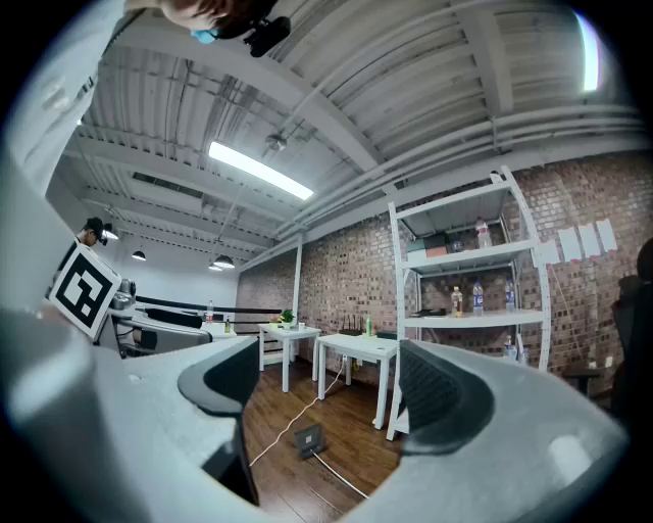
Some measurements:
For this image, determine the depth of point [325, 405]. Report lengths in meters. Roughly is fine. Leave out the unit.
1.26
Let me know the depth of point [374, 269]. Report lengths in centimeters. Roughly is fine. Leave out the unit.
189
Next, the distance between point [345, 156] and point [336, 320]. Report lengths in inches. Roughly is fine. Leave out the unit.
88
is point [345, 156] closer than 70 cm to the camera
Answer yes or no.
no
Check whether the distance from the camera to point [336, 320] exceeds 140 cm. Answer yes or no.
yes
